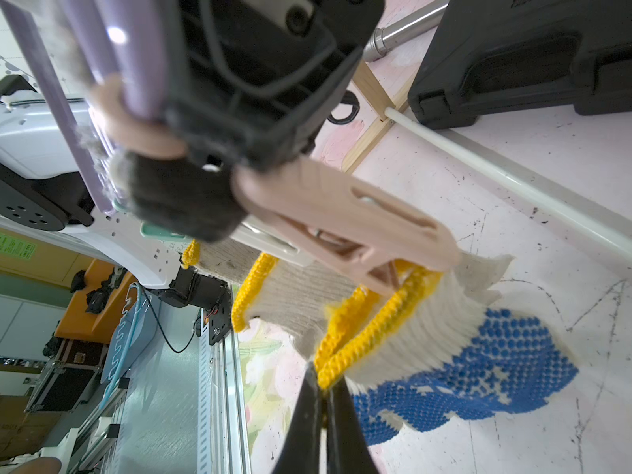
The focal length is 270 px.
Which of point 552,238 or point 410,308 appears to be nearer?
point 410,308

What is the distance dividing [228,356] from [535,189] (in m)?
0.51

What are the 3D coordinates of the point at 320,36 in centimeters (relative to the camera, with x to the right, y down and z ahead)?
(0.1, -5.7, 8.0)

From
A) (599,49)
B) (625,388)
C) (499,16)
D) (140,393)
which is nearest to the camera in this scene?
(625,388)

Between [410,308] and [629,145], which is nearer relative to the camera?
[410,308]

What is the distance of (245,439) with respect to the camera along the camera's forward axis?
39.1cm

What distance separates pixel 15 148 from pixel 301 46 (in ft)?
0.97

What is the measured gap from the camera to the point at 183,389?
1.846ft

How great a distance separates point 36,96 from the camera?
0.731ft

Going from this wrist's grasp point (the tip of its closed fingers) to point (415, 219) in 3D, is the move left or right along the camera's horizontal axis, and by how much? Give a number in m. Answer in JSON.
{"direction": "right", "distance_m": 0.022}

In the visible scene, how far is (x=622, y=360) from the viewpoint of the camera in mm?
175

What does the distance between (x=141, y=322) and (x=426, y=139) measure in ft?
2.86

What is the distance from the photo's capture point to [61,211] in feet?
0.96

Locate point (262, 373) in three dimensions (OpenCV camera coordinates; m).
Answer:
(-0.082, 0.198, 0.417)

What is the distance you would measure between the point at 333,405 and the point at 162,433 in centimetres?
65.9

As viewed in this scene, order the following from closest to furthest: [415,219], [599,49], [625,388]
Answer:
[415,219] → [625,388] → [599,49]

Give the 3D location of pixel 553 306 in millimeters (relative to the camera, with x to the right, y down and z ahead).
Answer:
(187, 51, 207)

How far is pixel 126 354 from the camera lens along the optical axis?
78.2cm

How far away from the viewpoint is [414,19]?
44.3 centimetres

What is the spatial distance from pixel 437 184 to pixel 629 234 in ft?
0.55

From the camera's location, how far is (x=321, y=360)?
3.30 inches

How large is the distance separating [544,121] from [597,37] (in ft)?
0.25

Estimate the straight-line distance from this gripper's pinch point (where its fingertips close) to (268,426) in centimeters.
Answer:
34.2

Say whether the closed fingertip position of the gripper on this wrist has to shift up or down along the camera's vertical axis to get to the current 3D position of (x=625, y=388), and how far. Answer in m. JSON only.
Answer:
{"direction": "down", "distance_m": 0.042}

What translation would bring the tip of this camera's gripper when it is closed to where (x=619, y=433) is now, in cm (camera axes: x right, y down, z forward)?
(18.8, 6.6, 7.0)

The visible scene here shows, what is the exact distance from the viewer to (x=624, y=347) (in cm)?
17.6

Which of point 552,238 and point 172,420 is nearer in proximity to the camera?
point 552,238
